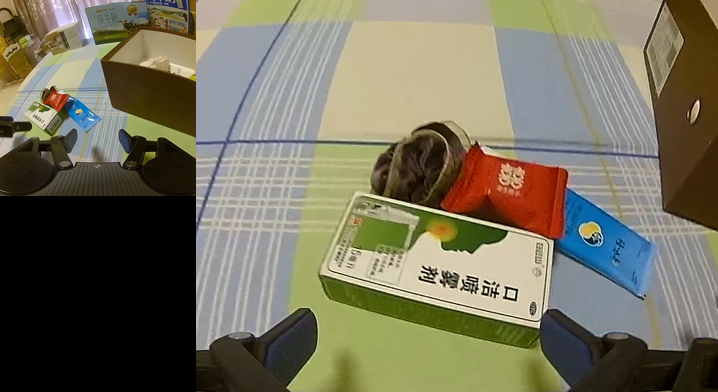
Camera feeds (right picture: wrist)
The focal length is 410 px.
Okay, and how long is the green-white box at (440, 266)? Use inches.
4.5
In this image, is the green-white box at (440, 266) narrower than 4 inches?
Yes.
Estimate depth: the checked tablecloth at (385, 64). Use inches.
13.5
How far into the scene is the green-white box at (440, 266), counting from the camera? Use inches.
8.0
